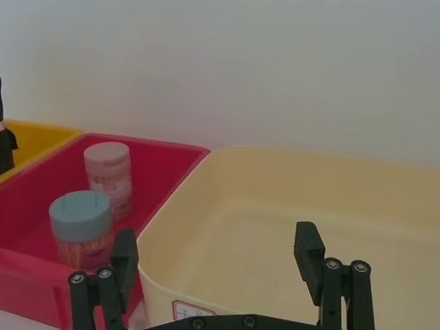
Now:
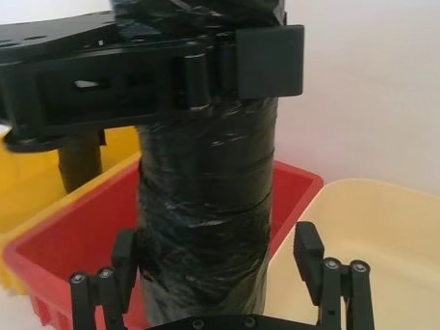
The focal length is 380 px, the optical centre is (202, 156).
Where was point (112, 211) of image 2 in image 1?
[27, 199]
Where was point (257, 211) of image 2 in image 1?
moved
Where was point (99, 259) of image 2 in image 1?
[19, 244]
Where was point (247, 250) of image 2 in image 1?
moved
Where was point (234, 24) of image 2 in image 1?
moved
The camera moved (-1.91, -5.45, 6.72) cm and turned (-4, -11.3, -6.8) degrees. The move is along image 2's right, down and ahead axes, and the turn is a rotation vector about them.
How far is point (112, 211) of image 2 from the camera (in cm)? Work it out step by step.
Match in image 1: (27, 199)
Lens distortion: small
Corrected for the turn = (27, 199) rotated by (4, 11.3, 6.8) degrees = (110, 155)
Shift in y = 155 - 211 = -56 px
Pixels from centre = 155 - 156 = -1 px
Depth = (focal length · move down - pixels from centre · move ahead) / shift = (380 · (-5.45) - (-1) · 6.72) / (-56) = (-2071 - (-6.72)) / (-56) = -2064.28 / (-56) = 36.9 cm
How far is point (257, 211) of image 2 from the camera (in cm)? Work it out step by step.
Match in image 1: it moved, so can't triangulate
Estimated depth ≈ 13.7 cm
